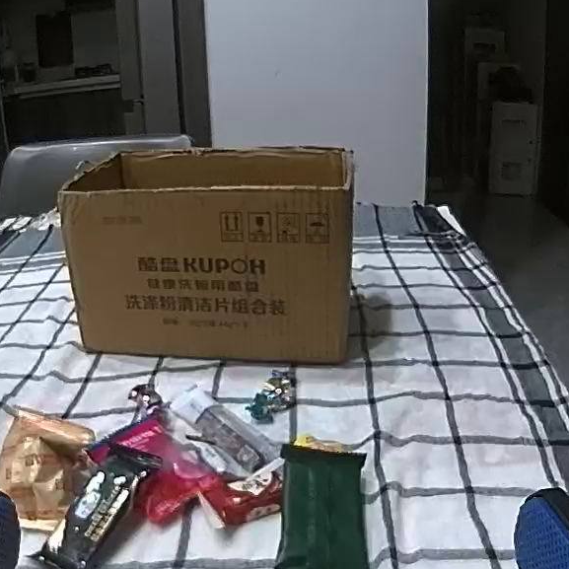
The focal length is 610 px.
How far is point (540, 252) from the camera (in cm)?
268.5
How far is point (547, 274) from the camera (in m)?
2.427
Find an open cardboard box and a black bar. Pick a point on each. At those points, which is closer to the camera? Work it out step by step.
Open cardboard box: pixel (212, 270), depth: about 46.9 cm
Black bar: pixel (102, 507), depth: about 32.8 cm
Comparison: 32.8 < 46.9
Closer: black bar
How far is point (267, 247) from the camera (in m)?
0.453
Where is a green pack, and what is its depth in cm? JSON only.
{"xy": [323, 515], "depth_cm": 32.1}
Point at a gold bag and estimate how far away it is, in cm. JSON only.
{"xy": [39, 462], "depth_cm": 34.4}
